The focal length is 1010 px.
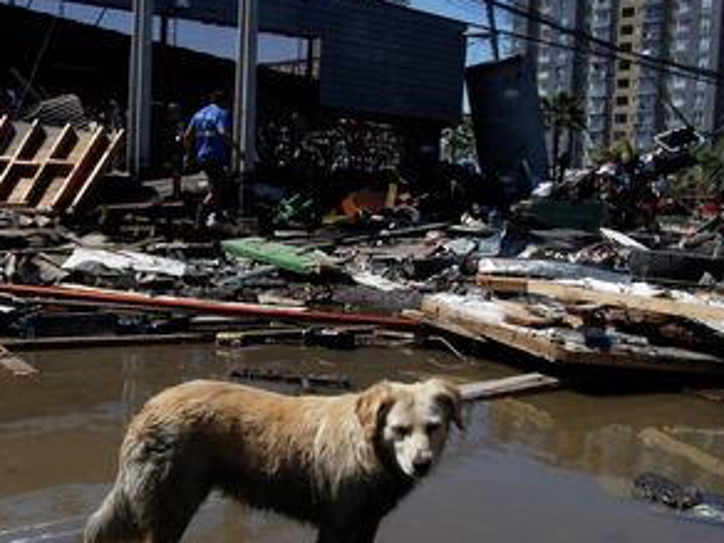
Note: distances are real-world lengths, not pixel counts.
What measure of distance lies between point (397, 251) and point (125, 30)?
40.1 ft

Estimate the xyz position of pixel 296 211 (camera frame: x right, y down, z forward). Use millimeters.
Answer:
(-1341, -1201, 20267)

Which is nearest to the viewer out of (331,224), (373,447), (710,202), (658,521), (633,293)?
(373,447)

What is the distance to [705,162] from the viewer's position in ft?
208

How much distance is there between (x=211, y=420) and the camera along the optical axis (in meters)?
4.18

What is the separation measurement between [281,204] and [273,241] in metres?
4.23

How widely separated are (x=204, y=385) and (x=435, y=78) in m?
28.7

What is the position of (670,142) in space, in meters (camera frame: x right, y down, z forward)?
(6.14, -2.59, 20.85)

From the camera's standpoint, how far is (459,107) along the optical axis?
32.8 metres

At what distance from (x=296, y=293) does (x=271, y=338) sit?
2.79m

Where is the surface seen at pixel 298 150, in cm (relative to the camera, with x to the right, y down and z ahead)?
(-168, -318, 2636)

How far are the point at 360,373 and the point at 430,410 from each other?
537 centimetres

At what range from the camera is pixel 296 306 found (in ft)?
38.3

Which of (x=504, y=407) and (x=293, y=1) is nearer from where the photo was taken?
(x=504, y=407)

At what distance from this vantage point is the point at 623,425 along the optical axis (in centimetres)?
782

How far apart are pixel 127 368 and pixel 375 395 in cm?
521

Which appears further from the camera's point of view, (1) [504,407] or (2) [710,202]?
(2) [710,202]

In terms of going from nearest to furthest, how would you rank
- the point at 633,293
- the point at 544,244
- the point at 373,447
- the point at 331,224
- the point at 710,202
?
the point at 373,447, the point at 633,293, the point at 544,244, the point at 331,224, the point at 710,202

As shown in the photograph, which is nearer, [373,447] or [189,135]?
[373,447]

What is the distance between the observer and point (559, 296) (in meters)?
11.1

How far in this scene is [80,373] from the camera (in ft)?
27.5

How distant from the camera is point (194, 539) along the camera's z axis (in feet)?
16.1

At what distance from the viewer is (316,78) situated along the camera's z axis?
29.0 metres
